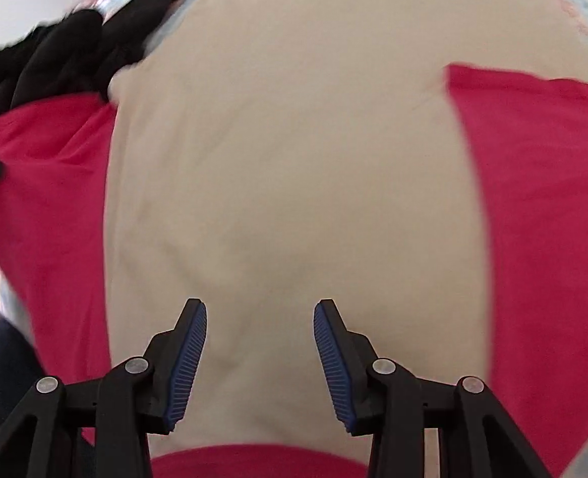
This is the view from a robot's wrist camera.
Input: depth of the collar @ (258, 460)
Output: 12.4 cm
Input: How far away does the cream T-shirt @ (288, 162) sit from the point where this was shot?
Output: 19.1 cm
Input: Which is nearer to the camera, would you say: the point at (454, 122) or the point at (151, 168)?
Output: the point at (454, 122)
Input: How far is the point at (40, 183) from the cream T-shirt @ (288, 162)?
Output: 21.7 cm
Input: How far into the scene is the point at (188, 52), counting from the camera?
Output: 30.1 cm
